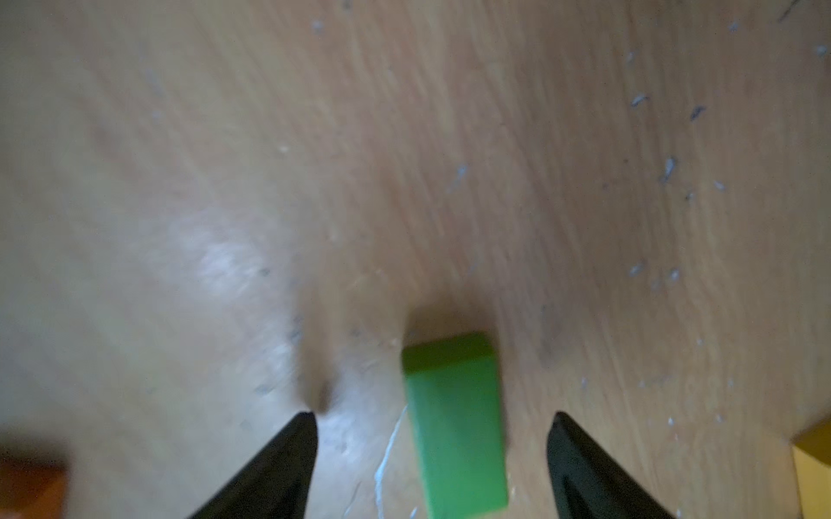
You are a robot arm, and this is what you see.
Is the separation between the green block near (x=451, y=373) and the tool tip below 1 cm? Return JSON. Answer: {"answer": false}
